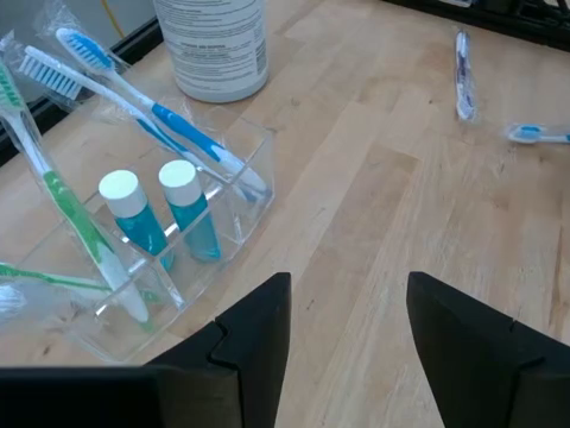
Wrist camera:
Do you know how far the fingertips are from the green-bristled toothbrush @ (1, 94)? 20.3 cm.
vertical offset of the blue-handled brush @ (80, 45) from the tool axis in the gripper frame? 7.3 cm up.
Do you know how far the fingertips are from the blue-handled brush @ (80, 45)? 21.3 cm.
